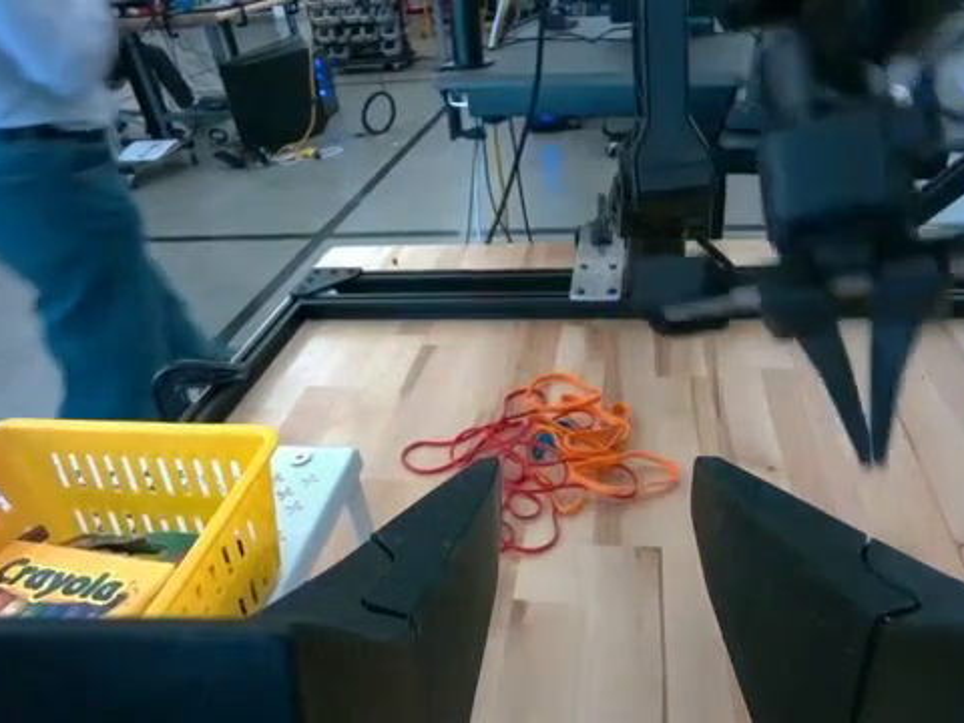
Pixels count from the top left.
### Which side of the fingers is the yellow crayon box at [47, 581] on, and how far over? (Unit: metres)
left 0.161 m

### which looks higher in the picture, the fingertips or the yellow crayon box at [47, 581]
the fingertips

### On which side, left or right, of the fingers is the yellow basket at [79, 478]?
left

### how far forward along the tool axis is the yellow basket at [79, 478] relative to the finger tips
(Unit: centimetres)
around 10.8 cm

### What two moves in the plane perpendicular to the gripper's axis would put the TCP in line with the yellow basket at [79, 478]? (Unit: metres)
left 0.178 m; down 0.062 m

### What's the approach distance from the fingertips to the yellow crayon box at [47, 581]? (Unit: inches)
around 2.5 in

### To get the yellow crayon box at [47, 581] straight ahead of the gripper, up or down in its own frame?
down

